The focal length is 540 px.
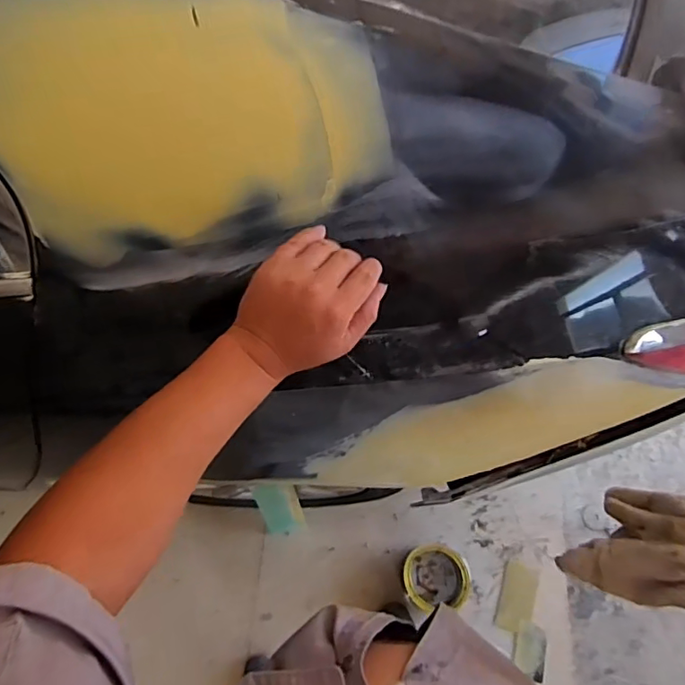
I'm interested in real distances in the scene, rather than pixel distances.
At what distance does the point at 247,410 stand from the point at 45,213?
0.885 feet

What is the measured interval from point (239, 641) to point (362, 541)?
394 mm

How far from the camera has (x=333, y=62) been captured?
18.07 inches

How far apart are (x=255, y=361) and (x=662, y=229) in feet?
1.418

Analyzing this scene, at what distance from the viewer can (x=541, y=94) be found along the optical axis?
51.0 centimetres

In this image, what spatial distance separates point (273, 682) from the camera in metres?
0.286

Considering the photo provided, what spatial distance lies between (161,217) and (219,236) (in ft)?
0.183

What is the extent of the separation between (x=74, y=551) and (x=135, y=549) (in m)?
0.037

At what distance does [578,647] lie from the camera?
1436 mm

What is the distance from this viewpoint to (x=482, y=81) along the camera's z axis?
0.499 meters

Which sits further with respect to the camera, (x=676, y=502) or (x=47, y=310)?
(x=47, y=310)

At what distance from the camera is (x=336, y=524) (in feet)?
4.954

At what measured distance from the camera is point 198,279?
557mm

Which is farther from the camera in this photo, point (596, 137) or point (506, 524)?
point (506, 524)

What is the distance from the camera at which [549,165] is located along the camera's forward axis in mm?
532

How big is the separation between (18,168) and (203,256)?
17.7cm

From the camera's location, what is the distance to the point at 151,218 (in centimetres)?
50.5

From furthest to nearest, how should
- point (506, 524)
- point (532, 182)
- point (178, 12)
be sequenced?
1. point (506, 524)
2. point (532, 182)
3. point (178, 12)

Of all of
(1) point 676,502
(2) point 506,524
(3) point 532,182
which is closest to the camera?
(1) point 676,502

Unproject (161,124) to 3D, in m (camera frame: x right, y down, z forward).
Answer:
(-0.160, -0.193, 0.470)

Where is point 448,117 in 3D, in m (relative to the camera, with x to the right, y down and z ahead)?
(0.099, -0.210, 0.501)

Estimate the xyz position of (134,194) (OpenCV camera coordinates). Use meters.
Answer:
(-0.193, -0.138, 0.492)

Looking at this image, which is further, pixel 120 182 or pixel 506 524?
pixel 506 524
